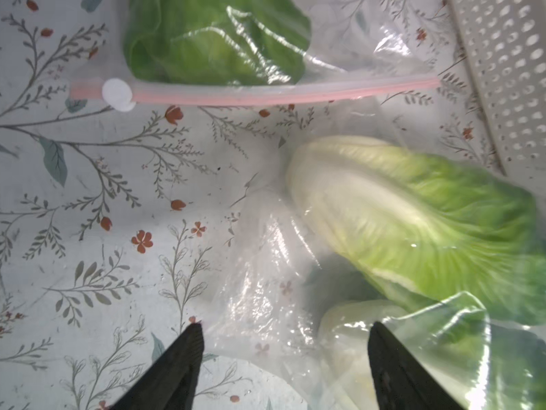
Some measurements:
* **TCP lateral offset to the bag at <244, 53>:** Left: 2.4 cm.
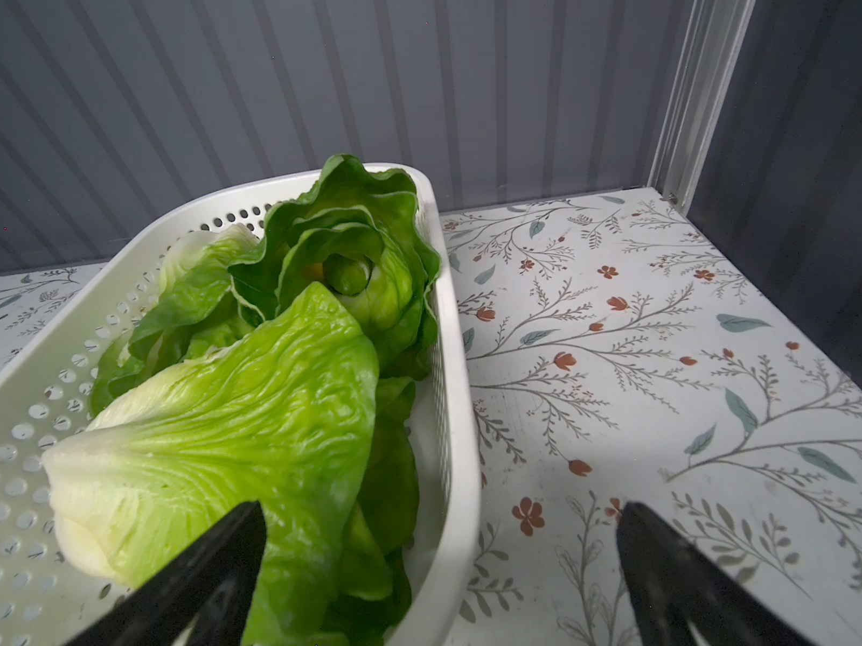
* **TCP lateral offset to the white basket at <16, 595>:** Left: 20.2 cm.
